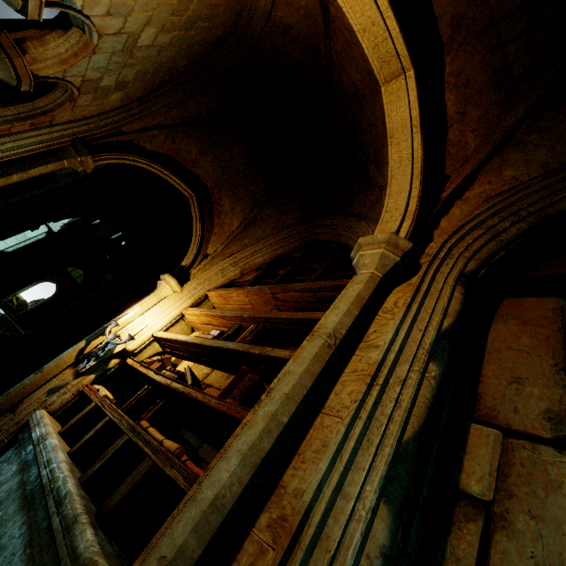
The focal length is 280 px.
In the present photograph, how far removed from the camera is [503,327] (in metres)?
2.12

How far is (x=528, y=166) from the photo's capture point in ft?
8.71

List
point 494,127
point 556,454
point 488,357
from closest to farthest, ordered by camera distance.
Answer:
1. point 556,454
2. point 488,357
3. point 494,127

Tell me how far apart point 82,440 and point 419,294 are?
328 cm

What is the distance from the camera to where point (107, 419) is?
2.84 metres

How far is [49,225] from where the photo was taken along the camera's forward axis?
14219 millimetres

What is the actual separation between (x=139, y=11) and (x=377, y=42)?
7.20 ft

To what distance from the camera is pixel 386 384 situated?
1.48m

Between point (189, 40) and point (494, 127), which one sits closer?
point (494, 127)

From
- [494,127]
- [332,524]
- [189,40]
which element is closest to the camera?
[332,524]

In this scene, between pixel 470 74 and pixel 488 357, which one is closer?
pixel 488 357

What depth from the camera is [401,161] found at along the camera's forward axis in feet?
8.70

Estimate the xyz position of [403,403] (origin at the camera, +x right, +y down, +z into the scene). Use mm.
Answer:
(607, 607, 1422)

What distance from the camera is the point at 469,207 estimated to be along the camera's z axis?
261 centimetres

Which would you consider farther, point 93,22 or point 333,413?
point 93,22

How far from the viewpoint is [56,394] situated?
3.67 m

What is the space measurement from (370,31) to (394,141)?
35.1 inches

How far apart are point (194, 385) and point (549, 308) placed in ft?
9.95

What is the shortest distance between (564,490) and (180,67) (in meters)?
5.52

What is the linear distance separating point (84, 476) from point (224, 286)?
3.40 meters

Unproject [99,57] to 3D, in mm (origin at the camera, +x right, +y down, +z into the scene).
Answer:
(-1914, -2356, 2951)

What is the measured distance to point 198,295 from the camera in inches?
198

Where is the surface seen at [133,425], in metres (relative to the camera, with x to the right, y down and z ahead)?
(-1.33, 1.27, 2.52)
